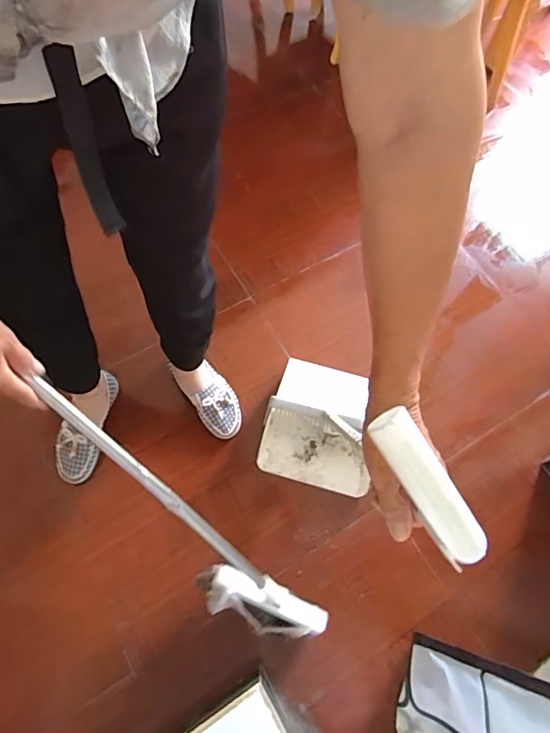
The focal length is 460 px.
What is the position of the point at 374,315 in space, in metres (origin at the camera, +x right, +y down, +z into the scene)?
(0.082, -0.042, 0.380)

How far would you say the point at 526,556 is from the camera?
42.39 inches

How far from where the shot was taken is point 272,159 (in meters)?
1.862

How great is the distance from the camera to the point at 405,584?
0.932m

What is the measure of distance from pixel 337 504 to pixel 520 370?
0.592 m

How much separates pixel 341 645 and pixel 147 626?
1.277ft

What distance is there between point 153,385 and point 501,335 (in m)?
0.904

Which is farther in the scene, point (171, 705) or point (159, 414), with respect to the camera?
point (159, 414)

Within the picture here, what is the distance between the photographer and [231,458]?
1.083m

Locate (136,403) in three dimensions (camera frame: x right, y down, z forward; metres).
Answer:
(-0.335, 0.089, 1.123)

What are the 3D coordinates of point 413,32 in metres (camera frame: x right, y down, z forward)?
(0.070, -0.170, 0.236)

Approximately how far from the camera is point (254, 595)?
0.798 m

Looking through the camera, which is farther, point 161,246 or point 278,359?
point 278,359

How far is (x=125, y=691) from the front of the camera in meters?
0.874

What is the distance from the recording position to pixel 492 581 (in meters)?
0.958

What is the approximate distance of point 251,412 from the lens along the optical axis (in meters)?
1.096

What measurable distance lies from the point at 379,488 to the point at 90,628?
820 millimetres

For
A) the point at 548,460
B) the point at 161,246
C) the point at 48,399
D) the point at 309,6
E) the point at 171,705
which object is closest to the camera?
the point at 48,399

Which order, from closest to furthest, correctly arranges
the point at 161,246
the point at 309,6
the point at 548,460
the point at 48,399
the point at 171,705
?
1. the point at 48,399
2. the point at 161,246
3. the point at 171,705
4. the point at 548,460
5. the point at 309,6

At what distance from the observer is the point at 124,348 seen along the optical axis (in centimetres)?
113.8

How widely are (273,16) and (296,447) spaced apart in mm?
1663

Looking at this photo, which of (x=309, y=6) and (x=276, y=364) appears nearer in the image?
(x=276, y=364)

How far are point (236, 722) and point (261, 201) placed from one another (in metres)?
1.399
